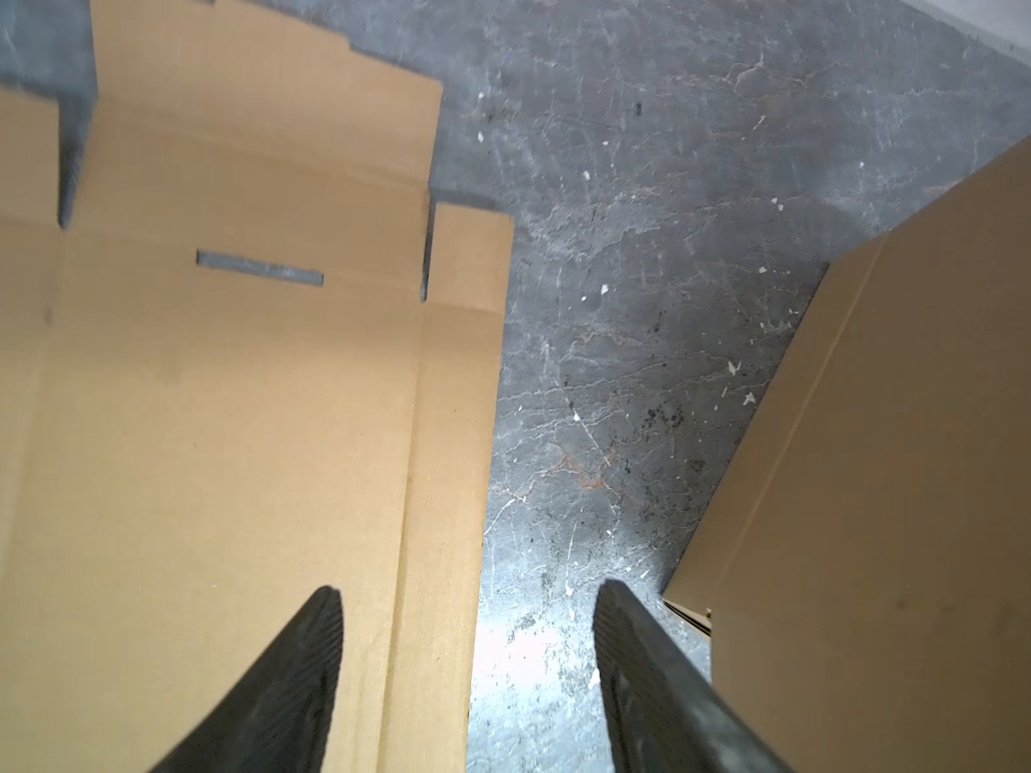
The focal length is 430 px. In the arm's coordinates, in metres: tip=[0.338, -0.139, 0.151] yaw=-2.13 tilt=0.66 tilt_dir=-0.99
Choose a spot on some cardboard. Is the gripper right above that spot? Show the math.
Cardboard: pixel (155, 441)
Going straight down, the gripper lands at: (384, 506)
Error right in the picture ≈ -0.103 m
Error up in the picture ≈ 0.033 m
Picture right, in the arm's axes = (cos(yaw), sin(yaw)) = (cos(-2.13), sin(-2.13)) = (-0.531, -0.848)
Picture up, in the arm's axes = (-sin(yaw), cos(yaw)) = (0.848, -0.531)
Move = error right × picture right + error up × picture up = -0.103 × (-0.531, -0.848) + 0.033 × (0.848, -0.531) = (0.083, 0.070) m
Goal = tip + move = (0.338, -0.139) + (0.083, 0.070) = (0.421, -0.069) m
Length of the move = √(0.083² + 0.070²) = 0.109 m
Lined up (within 0.02 m)? 0.109 ≥ 0.02, so no
